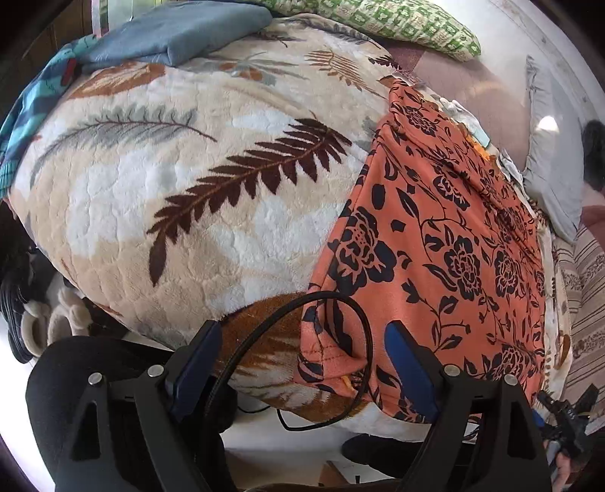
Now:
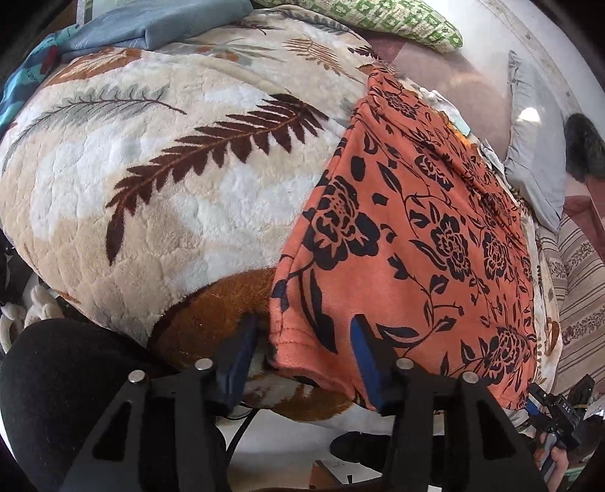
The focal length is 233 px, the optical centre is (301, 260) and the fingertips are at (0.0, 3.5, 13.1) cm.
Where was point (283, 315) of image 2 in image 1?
[318, 337]
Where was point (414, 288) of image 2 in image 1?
[424, 310]
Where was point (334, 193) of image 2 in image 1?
[355, 225]
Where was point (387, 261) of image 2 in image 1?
[401, 286]
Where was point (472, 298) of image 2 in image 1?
[480, 316]
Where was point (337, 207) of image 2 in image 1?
[358, 238]
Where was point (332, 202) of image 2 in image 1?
[354, 233]
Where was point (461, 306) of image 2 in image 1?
[468, 325]
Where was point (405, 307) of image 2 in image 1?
[415, 328]
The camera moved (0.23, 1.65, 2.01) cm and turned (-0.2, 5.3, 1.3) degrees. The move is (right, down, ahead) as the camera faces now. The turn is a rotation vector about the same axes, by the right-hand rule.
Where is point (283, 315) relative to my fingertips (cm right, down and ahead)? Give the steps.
Same point in image 1: (318, 337)
Lens distortion: too large to triangulate
Depth by eye ≈ 10.9 cm
Right of the camera = (x - centre x) · depth / focal length = (283 - 301) · 10.9 / 233 = -0.8 cm
Down from the camera = (y - centre y) · depth / focal length = (315 - 260) · 10.9 / 233 = 2.6 cm
From the fingertips = (right, down, depth) - fingertips = (-0.8, 2.6, 10.9) - (0.0, 3.5, 13.1) = (-0.8, -0.9, -2.2) cm
Is that point where the fingertips would close? maybe
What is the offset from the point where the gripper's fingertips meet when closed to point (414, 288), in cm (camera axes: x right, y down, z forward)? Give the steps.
Same point in image 1: (424, 310)
Lens distortion: too large to triangulate
Depth by eye ≈ 15.3 cm
Right of the camera ≈ 8.2 cm
Down from the camera ≈ 2.0 cm
From the fingertips = (right, down, depth) - fingertips = (8.2, 2.0, 15.3) - (0.0, 3.5, 13.1) = (8.2, -1.5, 2.2) cm
Is that point where the fingertips would close? no
